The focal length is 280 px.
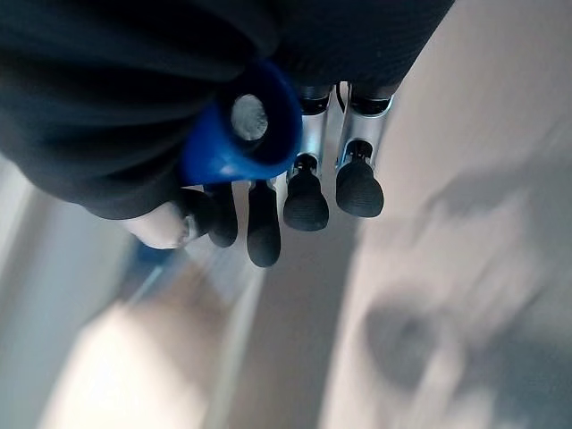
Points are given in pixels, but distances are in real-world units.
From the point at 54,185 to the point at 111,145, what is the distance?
1.9cm

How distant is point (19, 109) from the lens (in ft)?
0.15

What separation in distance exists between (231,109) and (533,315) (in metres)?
0.49

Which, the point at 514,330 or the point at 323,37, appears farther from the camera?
the point at 514,330

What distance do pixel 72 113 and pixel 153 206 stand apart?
35 mm

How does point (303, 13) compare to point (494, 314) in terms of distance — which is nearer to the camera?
point (303, 13)

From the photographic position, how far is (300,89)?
0.362ft

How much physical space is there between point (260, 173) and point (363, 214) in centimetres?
5.7

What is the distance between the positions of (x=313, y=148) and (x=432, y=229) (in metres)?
0.35

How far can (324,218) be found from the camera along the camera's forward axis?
0.13 metres

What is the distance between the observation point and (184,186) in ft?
0.30

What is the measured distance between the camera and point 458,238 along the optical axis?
40.5 cm

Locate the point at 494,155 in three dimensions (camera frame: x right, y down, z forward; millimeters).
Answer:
(315, -105, 401)

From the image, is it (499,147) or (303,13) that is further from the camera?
(499,147)

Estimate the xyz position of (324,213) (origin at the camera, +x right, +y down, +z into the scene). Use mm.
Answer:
(24, -7, 130)

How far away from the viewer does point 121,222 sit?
8.7 centimetres

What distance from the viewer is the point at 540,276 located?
376 millimetres

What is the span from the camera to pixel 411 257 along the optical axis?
0.42 meters

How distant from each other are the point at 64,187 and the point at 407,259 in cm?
43.8

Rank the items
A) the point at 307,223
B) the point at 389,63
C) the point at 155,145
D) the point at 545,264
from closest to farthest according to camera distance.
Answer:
the point at 155,145 → the point at 389,63 → the point at 307,223 → the point at 545,264

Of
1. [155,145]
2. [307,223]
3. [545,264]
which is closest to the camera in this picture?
[155,145]

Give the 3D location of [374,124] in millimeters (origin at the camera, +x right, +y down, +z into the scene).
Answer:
(46, -47, 129)

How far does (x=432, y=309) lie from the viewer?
40.8cm
